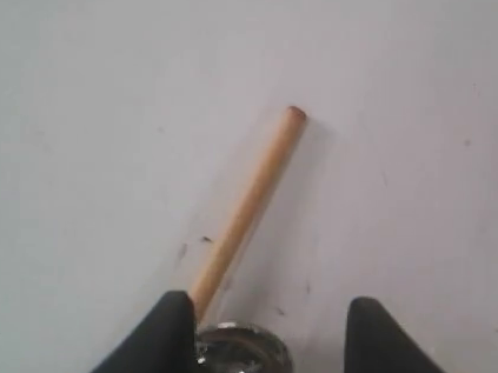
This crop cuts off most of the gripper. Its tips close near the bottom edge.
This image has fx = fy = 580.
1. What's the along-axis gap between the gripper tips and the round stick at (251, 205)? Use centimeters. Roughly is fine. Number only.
6
